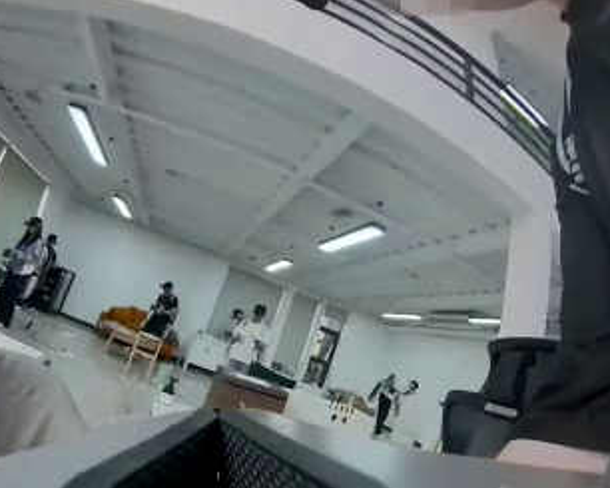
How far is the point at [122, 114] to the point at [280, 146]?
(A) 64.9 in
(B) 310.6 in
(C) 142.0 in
(A) 64.9 in
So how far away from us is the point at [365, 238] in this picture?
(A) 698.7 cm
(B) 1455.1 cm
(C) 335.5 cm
(C) 335.5 cm
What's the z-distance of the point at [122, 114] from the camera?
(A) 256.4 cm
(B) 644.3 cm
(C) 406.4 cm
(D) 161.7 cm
(A) 256.4 cm
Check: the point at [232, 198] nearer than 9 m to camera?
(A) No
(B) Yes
(B) Yes
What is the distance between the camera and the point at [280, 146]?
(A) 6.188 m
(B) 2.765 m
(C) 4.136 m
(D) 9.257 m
(B) 2.765 m
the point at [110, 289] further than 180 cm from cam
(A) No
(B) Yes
(B) Yes
